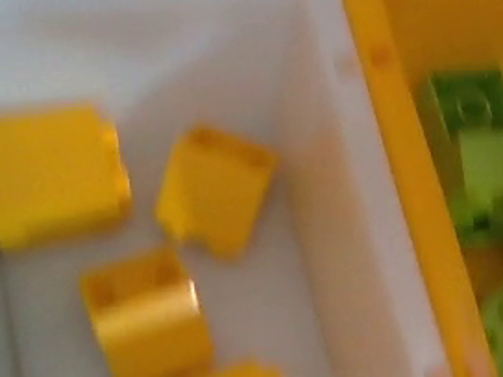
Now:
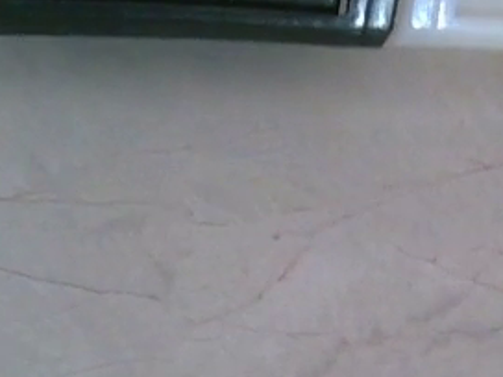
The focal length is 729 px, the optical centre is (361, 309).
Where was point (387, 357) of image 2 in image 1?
out of view
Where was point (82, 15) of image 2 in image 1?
out of view
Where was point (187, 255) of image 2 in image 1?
out of view
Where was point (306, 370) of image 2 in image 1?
out of view
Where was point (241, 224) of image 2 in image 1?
out of view
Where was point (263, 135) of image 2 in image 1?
out of view
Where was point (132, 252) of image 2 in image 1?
out of view
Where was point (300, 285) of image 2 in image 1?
out of view
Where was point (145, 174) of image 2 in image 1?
out of view
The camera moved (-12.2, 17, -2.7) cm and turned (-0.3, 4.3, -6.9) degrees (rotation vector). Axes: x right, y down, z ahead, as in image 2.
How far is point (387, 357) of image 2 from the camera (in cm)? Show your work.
Same point in image 1: out of view, so can't triangulate
Depth ~ 21.4 cm
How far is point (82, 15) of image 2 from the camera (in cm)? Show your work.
Same point in image 1: out of view, so can't triangulate
Depth ~ 17.3 cm
